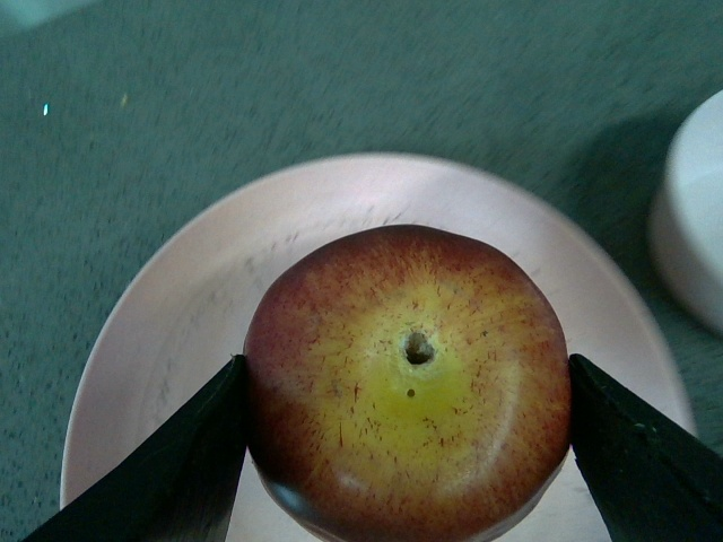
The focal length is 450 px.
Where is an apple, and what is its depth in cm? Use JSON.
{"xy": [404, 350], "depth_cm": 8.1}
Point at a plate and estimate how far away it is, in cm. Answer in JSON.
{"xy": [176, 324], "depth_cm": 20.6}
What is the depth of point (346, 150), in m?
0.251
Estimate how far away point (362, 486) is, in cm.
7.6
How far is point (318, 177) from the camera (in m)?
0.212
